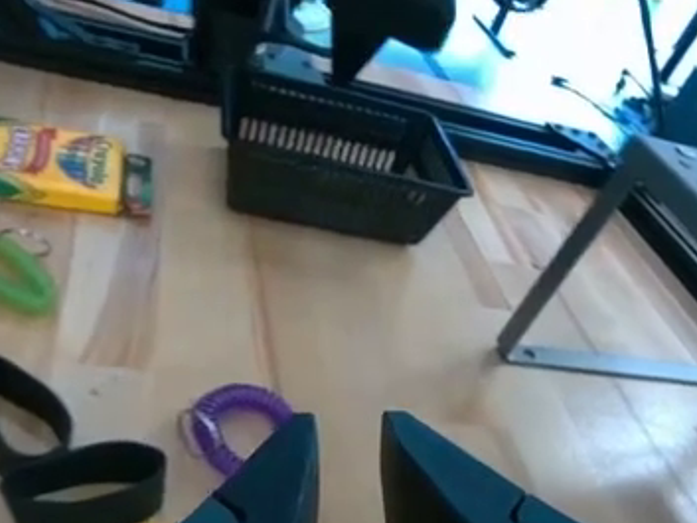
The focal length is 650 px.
<question>Counting pixel columns from the left edge, does the yellow-and-green crayon box located at (8, 158) come before the middle column?</question>
<answer>yes</answer>
<question>To slide the yellow-and-green crayon box located at (8, 158) toward the centre of the photo, which side of it should I push, left or right?</question>
<answer>left</answer>
